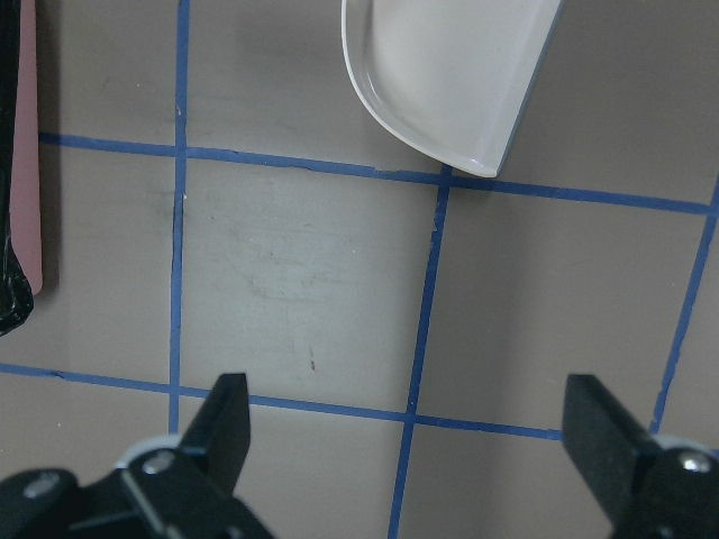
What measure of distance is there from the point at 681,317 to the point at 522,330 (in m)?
0.146

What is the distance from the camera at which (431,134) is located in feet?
1.492

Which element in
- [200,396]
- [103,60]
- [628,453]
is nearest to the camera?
[628,453]

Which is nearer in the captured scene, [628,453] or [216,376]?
[628,453]

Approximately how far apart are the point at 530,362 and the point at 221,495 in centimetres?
44.4

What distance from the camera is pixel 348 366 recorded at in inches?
19.81

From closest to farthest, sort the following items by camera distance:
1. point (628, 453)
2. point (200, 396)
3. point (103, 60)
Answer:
1. point (628, 453)
2. point (103, 60)
3. point (200, 396)

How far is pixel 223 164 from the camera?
46.6cm

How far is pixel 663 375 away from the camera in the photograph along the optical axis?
19.20 inches

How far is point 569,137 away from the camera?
0.456 meters

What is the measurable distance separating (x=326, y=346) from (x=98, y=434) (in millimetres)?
254

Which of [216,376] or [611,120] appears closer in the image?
[611,120]

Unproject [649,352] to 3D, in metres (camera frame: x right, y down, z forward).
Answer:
(0.266, 0.078, 0.484)

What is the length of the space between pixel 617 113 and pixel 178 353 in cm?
45.8

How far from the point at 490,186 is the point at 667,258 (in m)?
0.175

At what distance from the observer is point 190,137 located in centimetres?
46.2

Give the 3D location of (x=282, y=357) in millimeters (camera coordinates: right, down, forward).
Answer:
(-79, 87, 503)

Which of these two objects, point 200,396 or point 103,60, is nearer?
point 103,60

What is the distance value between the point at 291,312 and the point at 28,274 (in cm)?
24.5

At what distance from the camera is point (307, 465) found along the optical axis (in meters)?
0.520

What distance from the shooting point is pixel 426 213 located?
474 mm

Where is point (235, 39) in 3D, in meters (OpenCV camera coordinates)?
(-0.111, -0.197, 0.447)

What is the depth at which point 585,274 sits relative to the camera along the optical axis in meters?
0.474
